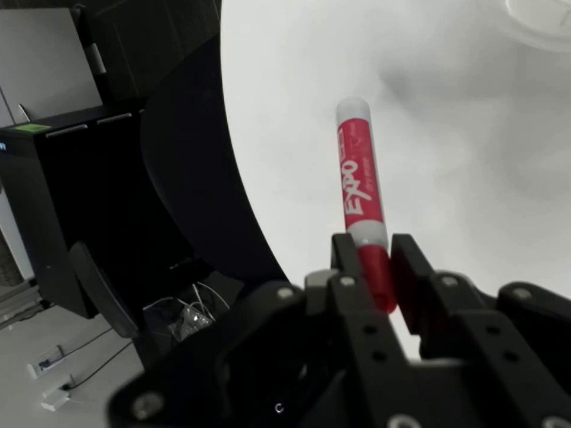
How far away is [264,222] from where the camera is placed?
1.435ft

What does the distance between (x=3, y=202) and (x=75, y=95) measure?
1.328 ft

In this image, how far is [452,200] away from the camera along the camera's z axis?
0.32m

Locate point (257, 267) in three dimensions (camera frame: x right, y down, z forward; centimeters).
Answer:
(-5.3, 10.2, 83.1)

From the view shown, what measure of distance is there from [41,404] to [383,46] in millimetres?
1725

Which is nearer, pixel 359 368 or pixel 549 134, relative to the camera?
pixel 359 368

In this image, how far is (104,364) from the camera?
173.6 centimetres

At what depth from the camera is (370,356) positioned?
8.8 cm

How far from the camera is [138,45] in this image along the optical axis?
135.6cm

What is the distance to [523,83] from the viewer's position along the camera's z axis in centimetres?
26.6

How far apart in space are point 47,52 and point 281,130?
1.25 meters

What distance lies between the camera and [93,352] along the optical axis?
170.6cm

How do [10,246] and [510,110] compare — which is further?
[10,246]

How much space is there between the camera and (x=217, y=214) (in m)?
0.83

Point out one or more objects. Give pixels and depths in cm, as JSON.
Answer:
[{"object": "marker", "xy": [360, 169], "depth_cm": 19.5}]

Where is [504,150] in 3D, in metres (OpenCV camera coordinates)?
(0.145, -0.042, 0.287)

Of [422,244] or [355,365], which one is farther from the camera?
[422,244]

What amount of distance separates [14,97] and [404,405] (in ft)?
4.79
